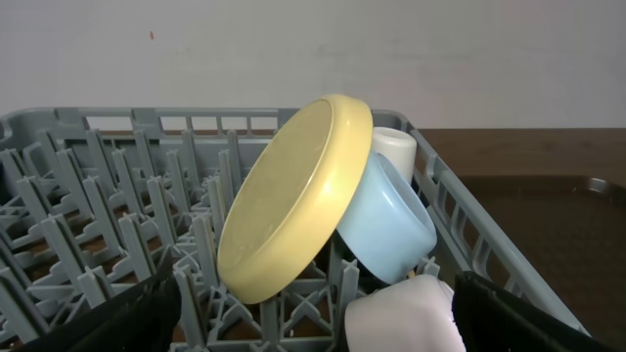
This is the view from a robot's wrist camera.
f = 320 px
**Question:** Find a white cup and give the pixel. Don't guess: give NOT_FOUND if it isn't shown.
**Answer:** (406,318)

